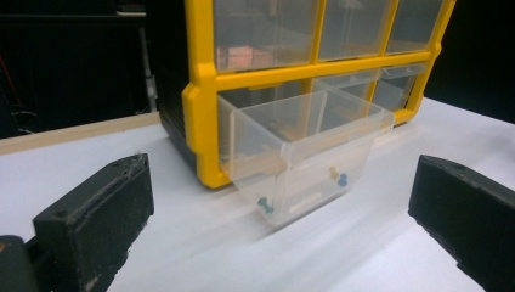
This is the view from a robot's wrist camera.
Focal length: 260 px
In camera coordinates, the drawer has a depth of 0.175 meters.
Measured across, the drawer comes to 0.137 meters.
